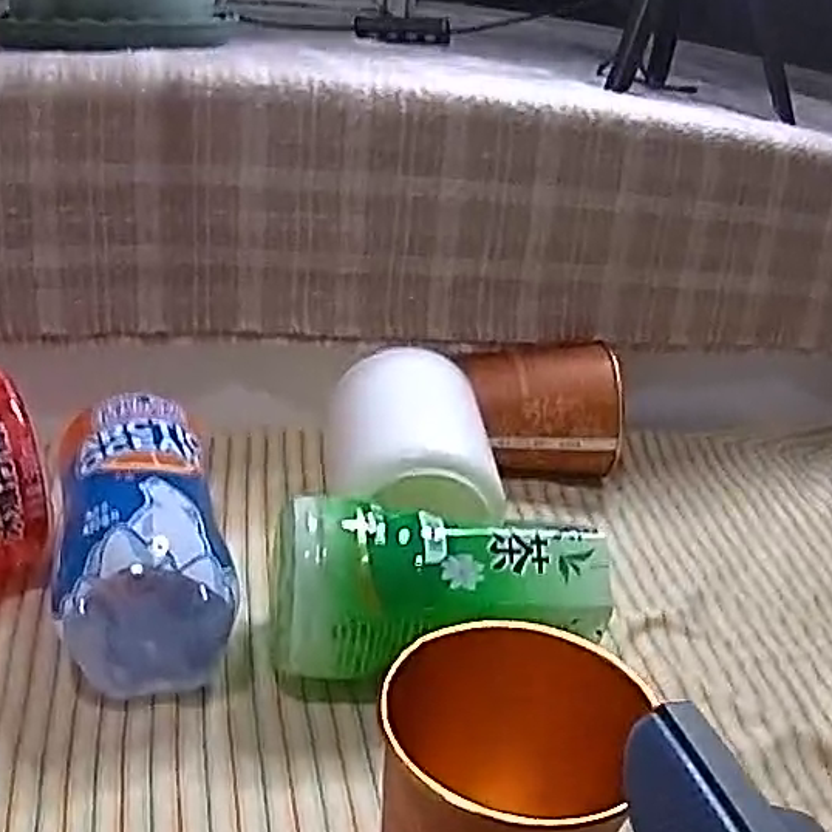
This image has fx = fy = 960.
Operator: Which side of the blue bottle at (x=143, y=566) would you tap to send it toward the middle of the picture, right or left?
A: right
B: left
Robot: B
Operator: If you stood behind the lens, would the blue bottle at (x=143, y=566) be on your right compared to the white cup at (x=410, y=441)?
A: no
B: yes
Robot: A
